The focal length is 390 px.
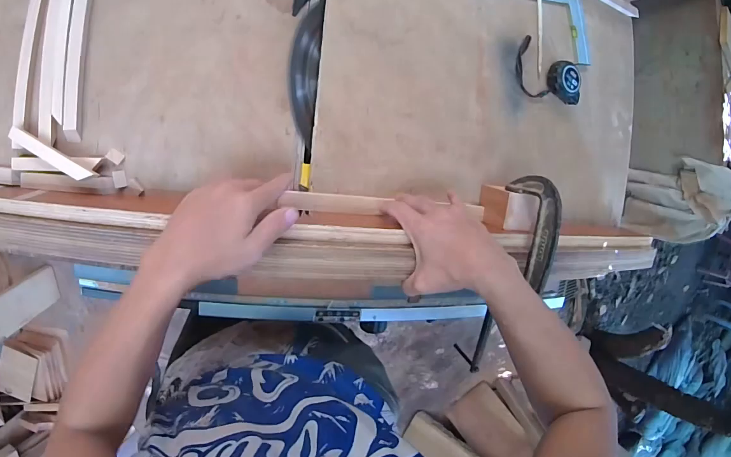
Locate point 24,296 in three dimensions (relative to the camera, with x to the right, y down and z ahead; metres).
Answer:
(-1.142, 0.273, 0.939)

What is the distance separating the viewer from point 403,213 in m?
0.443

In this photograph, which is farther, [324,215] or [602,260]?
[602,260]

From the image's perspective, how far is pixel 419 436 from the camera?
5.725 feet

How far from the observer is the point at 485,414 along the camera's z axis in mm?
1788

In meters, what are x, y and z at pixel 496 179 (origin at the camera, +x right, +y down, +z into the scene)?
(0.200, -0.070, 0.566)

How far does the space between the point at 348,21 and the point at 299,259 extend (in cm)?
30.7

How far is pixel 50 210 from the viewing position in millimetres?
322

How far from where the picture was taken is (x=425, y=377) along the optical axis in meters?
1.868

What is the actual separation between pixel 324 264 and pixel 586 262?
39.3 cm

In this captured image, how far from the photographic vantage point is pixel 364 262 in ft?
1.381

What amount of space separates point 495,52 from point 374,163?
0.855 feet

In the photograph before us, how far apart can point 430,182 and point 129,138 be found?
404 millimetres

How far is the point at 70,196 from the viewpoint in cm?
37.9

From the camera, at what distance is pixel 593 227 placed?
662 mm

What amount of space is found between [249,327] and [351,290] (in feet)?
0.793

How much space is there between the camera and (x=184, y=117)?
428mm

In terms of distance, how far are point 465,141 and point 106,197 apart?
486mm

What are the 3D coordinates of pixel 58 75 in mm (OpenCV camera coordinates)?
(-377, -183, 344)
